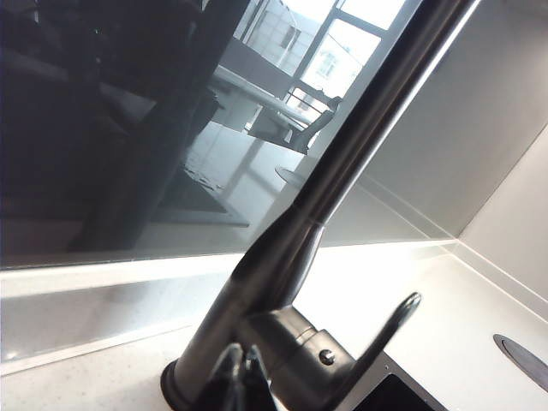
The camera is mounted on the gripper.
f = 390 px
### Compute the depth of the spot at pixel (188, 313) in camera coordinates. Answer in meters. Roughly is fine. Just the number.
0.30

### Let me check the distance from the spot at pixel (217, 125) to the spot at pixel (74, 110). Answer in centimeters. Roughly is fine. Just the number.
9

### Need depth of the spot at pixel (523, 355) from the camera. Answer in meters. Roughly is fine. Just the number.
0.69

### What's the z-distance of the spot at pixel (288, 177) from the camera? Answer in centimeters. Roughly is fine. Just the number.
35

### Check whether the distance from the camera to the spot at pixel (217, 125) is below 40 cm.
yes

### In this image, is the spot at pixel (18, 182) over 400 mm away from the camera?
no

